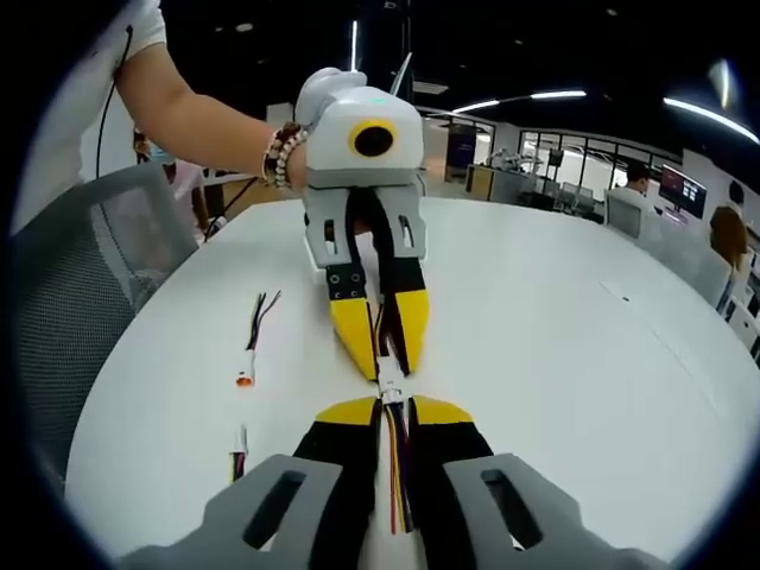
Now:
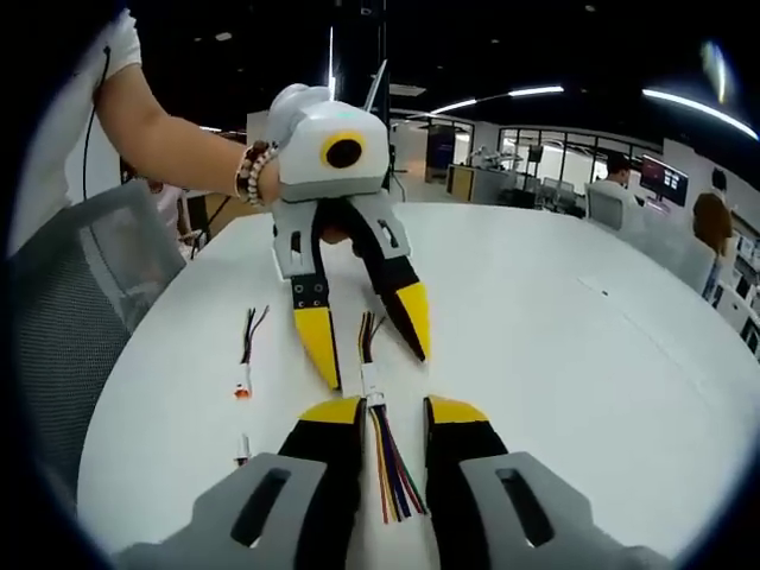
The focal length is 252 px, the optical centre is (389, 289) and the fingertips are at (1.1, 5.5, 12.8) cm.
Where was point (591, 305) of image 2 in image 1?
[608, 311]
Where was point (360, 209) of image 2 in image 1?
[383, 202]
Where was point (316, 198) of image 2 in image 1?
[344, 187]
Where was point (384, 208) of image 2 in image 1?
[411, 202]
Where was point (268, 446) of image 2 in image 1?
[269, 440]
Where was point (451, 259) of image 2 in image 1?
[472, 254]
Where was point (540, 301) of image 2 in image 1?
[561, 302]
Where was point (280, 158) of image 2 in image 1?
[309, 142]
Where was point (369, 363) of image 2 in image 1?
[386, 357]
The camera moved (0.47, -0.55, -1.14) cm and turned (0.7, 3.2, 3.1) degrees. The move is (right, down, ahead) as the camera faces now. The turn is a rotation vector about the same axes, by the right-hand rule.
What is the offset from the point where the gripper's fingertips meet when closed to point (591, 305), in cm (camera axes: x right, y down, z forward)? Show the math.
Match in image 1: (608, 311)
Lens distortion: too large to triangulate
Depth by eye ≈ 23.6 cm
Right of the camera ≈ 25.1 cm
Down from the camera ≈ 2.0 cm
Offset = (right, down, depth) − fingertips = (25.1, 2.0, 23.6) − (1.1, 5.5, 12.8) = (24.0, -3.5, 10.8) cm
If I closed now, would that point be between the fingertips? no
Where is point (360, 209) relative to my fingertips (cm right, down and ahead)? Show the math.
Match in image 1: (383, 202)
Lens distortion: too large to triangulate
Depth by eye ≈ 17.7 cm
Right of the camera ≈ -2.1 cm
Down from the camera ≈ -5.9 cm
Offset = (right, down, depth) − fingertips = (-2.1, -5.9, 17.7) − (1.1, 5.5, 12.8) = (-3.2, -11.4, 4.9) cm
If I closed now, would that point be between the fingertips? no
